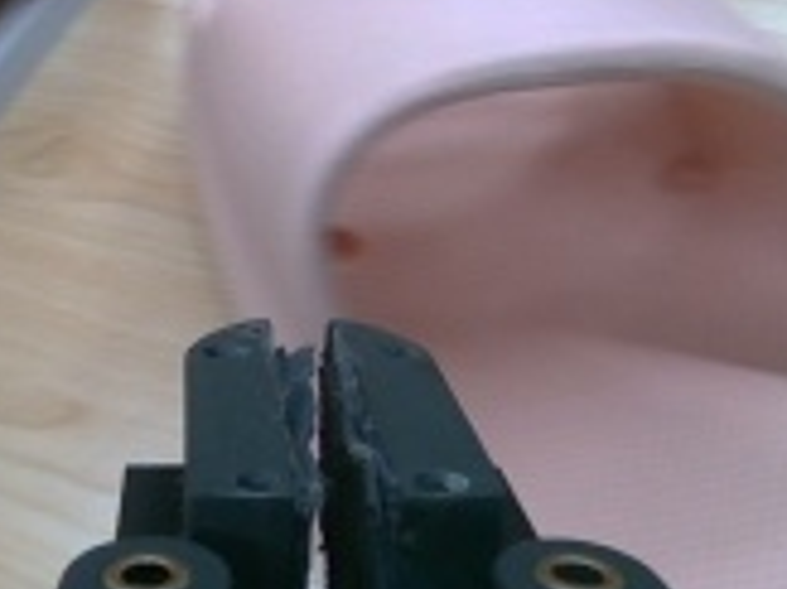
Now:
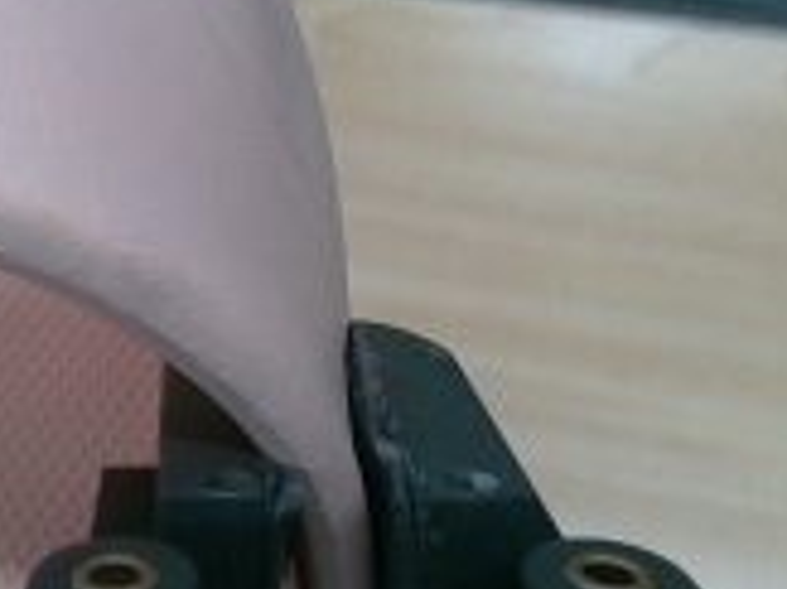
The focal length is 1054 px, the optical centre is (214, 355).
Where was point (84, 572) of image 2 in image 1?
on the gripper
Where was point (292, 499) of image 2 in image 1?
on the gripper
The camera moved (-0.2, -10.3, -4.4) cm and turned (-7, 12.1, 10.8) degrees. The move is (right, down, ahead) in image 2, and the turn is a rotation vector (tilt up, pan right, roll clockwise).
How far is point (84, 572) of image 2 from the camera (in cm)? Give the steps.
Match in image 1: it moves with the camera, so can't triangulate
Depth ~ 7.3 cm
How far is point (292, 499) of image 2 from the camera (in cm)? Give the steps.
Match in image 1: it moves with the camera, so can't triangulate
Depth ~ 8.3 cm
